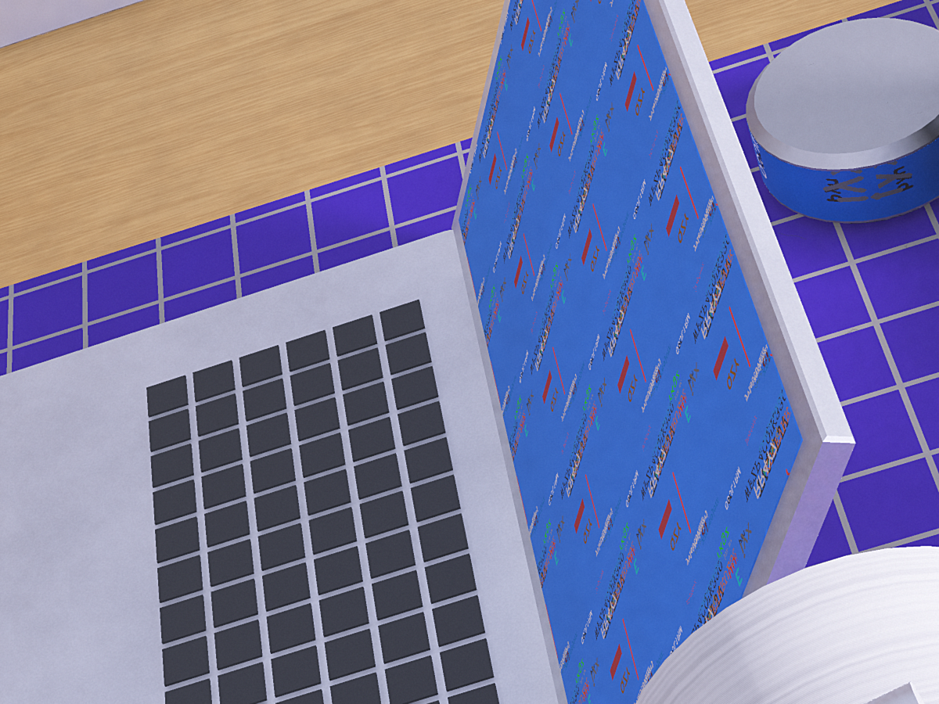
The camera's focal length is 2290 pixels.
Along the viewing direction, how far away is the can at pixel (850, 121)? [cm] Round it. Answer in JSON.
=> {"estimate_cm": 84}
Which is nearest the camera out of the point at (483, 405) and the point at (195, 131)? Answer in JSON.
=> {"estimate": "point at (483, 405)"}
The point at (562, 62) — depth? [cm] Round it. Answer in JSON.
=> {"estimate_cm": 75}
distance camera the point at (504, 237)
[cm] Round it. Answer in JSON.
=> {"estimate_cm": 81}
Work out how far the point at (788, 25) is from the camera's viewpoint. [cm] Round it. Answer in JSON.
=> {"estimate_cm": 225}
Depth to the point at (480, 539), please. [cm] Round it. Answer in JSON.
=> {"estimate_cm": 78}
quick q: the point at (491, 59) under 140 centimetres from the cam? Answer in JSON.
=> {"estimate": true}
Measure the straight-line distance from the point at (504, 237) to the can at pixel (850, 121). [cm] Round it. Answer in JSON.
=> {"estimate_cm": 14}
